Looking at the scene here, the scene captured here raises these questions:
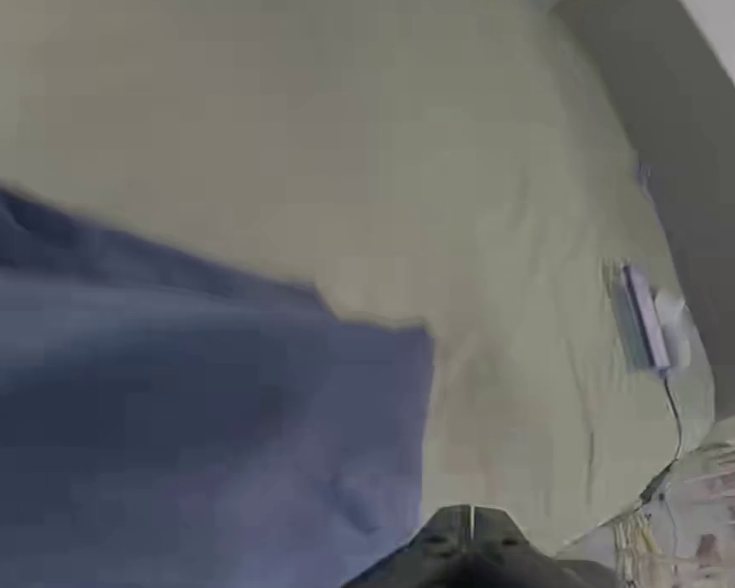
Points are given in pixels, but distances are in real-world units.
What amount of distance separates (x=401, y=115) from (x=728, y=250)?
71.4cm

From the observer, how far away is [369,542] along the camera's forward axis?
0.203 m

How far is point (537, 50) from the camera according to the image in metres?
0.699

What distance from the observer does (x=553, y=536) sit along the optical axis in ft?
0.999

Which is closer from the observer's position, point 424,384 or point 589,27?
point 424,384

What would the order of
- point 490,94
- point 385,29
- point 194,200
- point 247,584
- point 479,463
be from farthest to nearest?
point 490,94
point 385,29
point 479,463
point 194,200
point 247,584

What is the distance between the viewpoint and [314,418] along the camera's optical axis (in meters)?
0.207

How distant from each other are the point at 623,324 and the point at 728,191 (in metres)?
0.443

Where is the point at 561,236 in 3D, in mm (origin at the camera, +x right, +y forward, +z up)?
(209, 489, 65)

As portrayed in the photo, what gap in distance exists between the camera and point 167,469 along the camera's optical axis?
157 mm

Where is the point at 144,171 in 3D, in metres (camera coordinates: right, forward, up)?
(-0.096, 0.189, 0.051)

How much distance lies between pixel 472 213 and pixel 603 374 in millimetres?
236

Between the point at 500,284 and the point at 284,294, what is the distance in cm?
20.1

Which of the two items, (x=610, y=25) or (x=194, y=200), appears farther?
(x=610, y=25)

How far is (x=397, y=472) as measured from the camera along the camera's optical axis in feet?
0.754

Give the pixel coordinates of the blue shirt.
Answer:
(103, 434)

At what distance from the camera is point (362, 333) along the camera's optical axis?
245 mm

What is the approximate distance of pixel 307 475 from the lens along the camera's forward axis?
0.641 feet
